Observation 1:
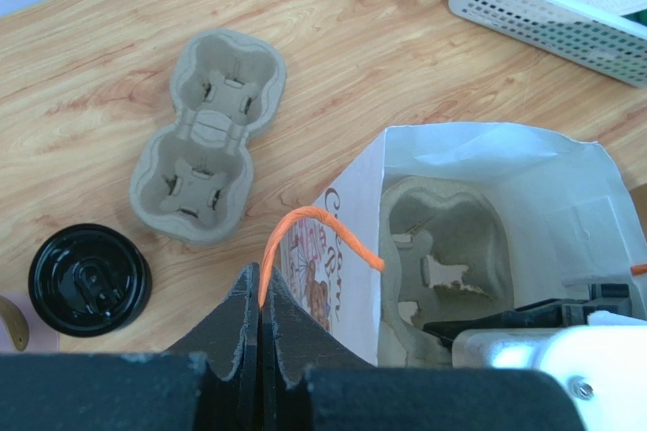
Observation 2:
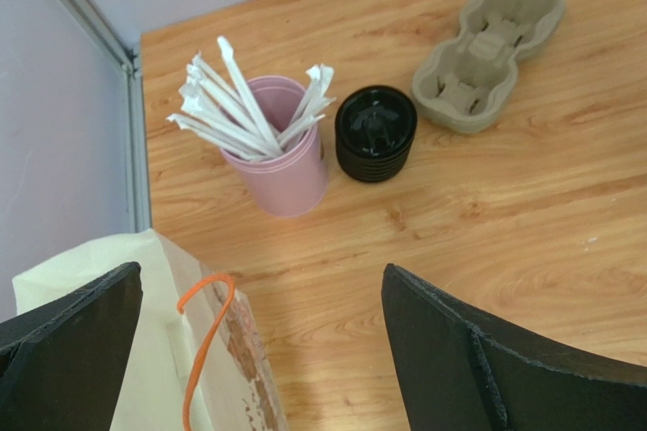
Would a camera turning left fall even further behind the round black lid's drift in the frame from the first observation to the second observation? yes
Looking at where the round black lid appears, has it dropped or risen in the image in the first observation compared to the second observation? dropped
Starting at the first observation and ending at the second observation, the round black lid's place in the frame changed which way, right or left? right
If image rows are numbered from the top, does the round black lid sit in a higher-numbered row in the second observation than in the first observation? no
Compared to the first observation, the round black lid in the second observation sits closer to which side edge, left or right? right
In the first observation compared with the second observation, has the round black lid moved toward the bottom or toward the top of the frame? toward the bottom
